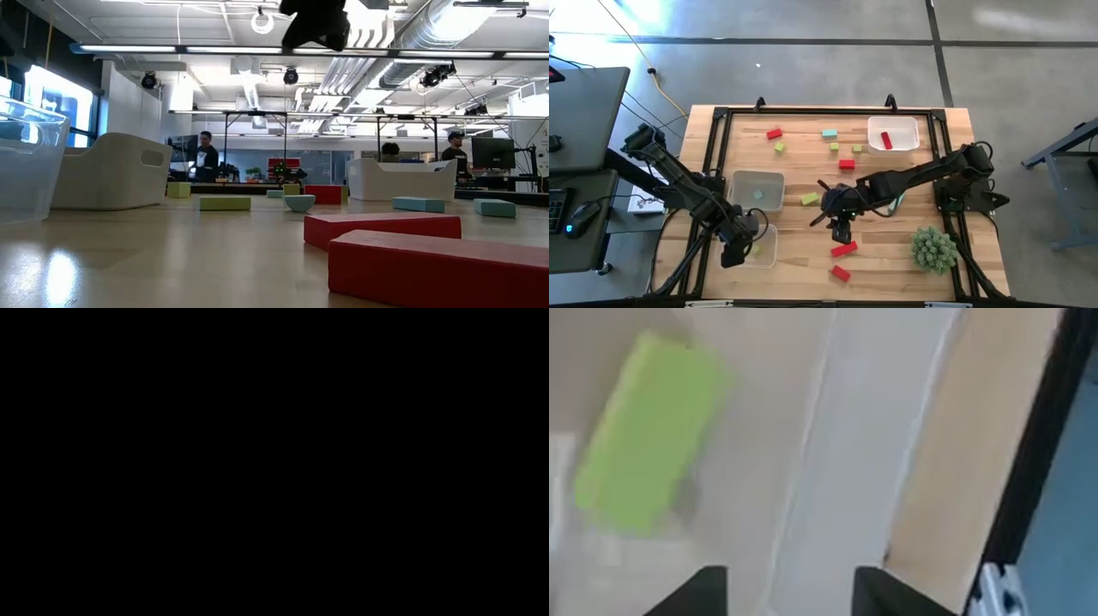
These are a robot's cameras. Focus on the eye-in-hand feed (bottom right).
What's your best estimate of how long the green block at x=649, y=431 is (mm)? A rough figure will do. About 71mm, I think.
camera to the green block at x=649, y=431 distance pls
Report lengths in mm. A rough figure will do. Estimated at 208mm.
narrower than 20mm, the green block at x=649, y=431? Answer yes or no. No
